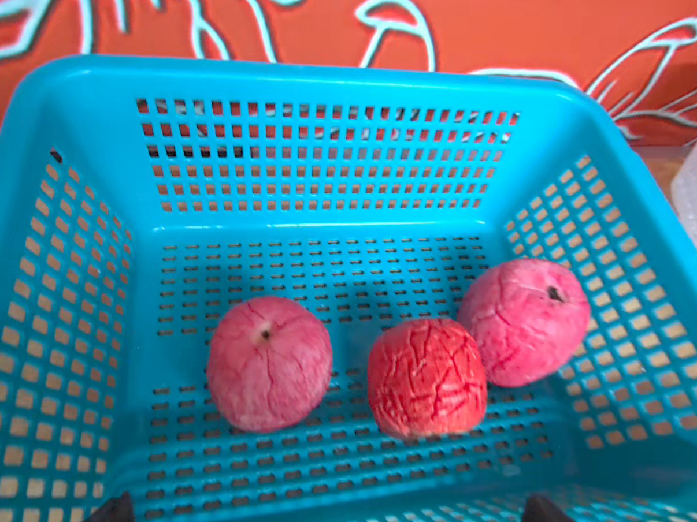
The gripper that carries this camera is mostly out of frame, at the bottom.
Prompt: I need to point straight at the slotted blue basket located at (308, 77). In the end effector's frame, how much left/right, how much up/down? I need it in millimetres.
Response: Left by 12 millimetres, up by 92 millimetres

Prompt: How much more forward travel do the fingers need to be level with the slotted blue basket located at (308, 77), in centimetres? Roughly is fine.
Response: 20 centimetres

